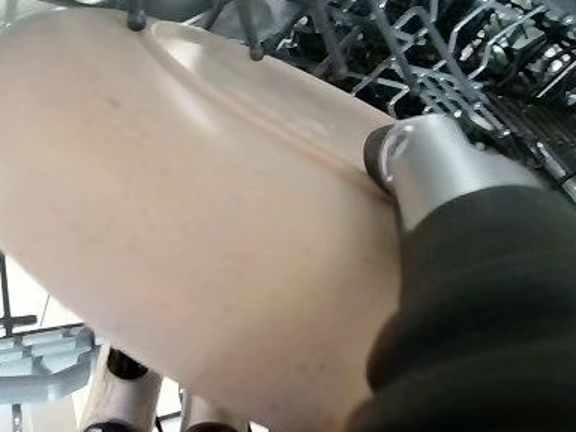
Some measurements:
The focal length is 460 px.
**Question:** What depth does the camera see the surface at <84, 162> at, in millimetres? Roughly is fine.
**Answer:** 81 mm

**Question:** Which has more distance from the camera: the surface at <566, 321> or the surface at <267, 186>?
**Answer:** the surface at <267, 186>

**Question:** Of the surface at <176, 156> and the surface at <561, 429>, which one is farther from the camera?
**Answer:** the surface at <176, 156>

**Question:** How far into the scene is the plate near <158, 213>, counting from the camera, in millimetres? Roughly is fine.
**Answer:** 80 mm

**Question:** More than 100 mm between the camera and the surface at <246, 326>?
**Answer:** no

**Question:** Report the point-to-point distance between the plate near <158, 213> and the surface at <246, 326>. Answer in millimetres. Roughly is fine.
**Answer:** 25 mm

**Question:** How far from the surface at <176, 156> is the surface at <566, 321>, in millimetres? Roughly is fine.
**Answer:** 63 mm

